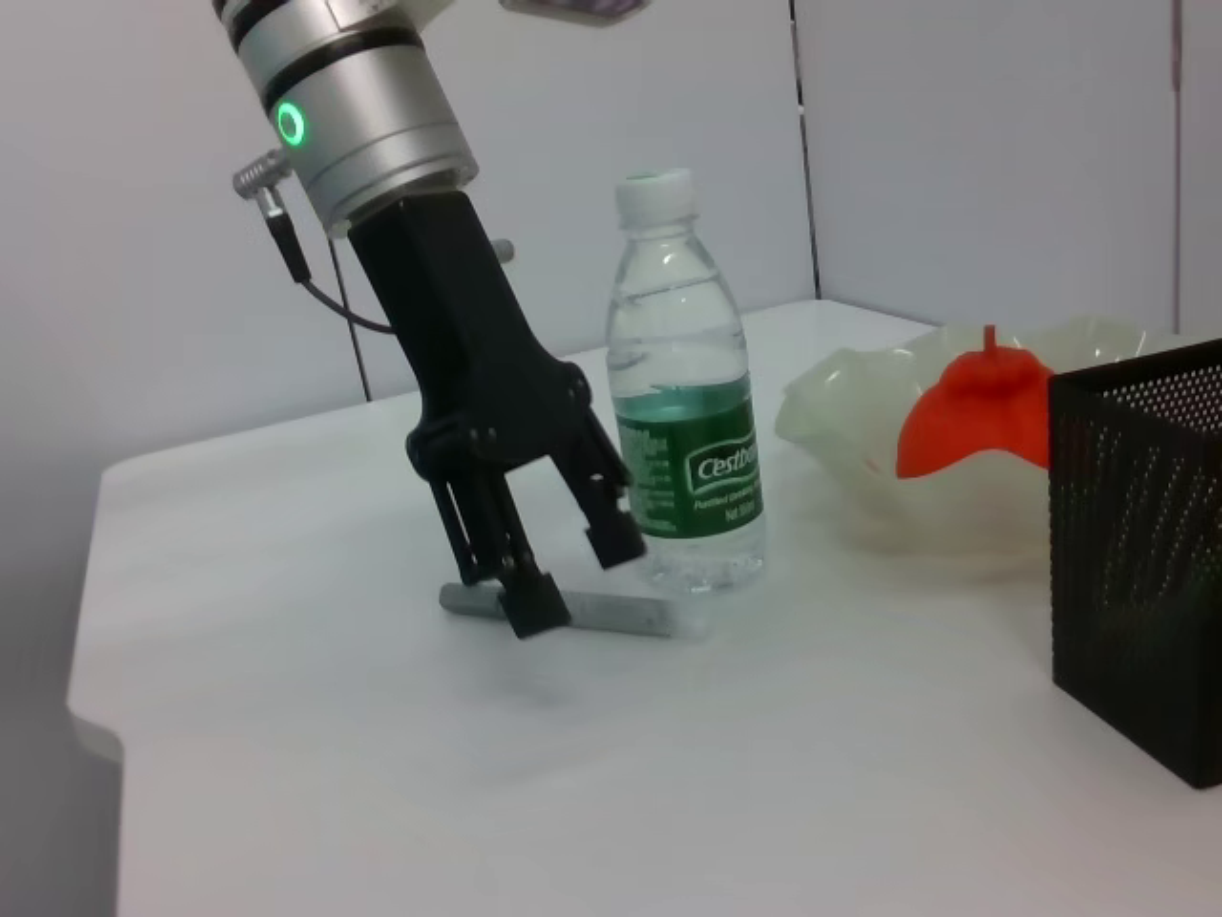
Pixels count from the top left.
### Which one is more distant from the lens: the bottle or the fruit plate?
fruit plate

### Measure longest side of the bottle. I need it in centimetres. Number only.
17.7

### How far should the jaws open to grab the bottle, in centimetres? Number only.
5.8

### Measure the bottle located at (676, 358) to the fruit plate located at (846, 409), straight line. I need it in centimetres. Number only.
15.5

